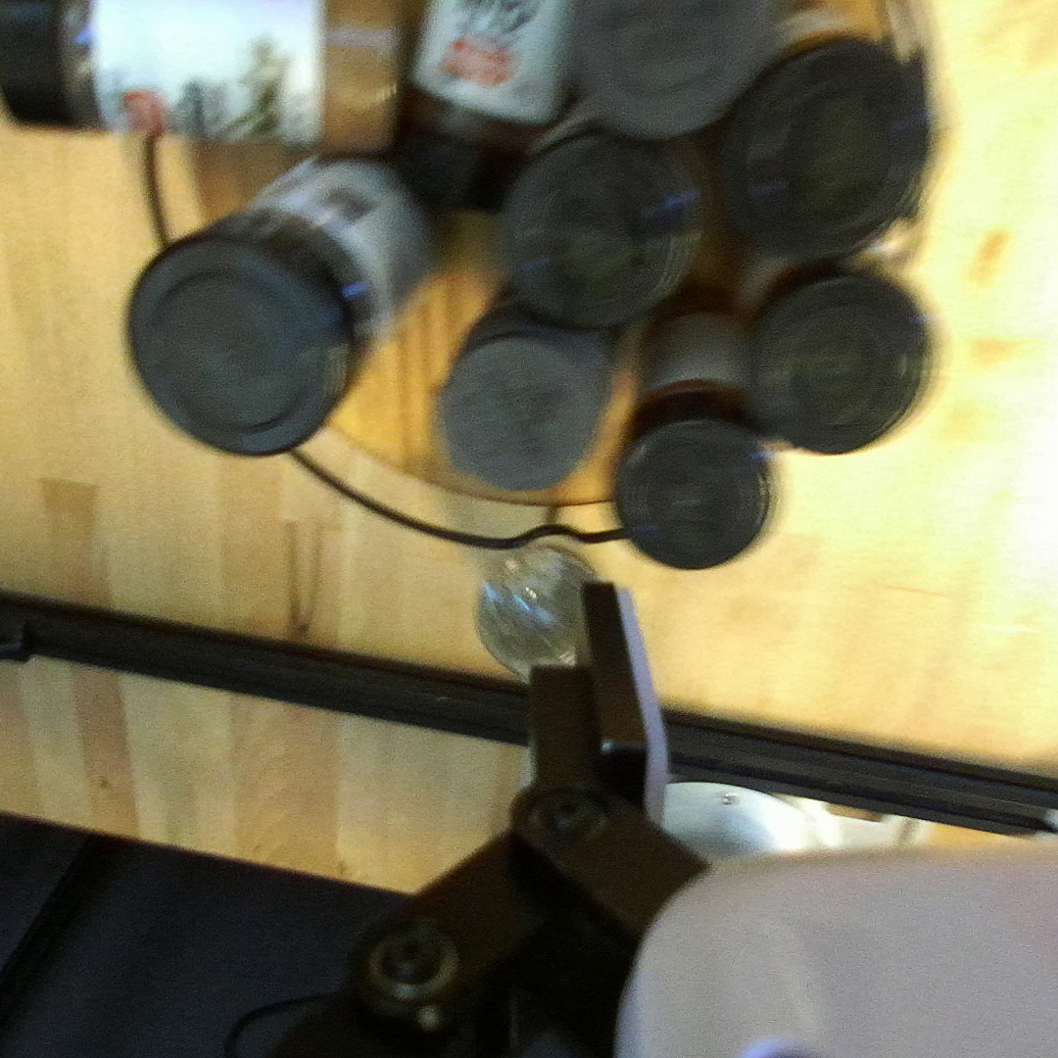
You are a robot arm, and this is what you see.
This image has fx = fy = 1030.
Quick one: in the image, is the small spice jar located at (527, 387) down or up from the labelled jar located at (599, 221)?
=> down
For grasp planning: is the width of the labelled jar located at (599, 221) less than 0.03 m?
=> no
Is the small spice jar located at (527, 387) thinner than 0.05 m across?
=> yes
